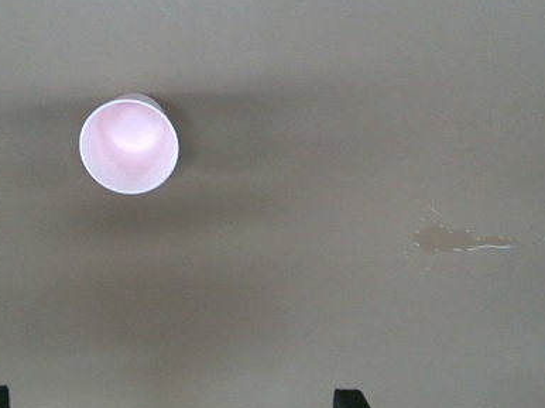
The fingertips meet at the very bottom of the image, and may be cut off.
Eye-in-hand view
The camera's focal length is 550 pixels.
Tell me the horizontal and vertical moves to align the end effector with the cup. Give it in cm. 6.3 cm to the left / 7.7 cm up.
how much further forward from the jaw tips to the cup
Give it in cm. 34.5 cm.
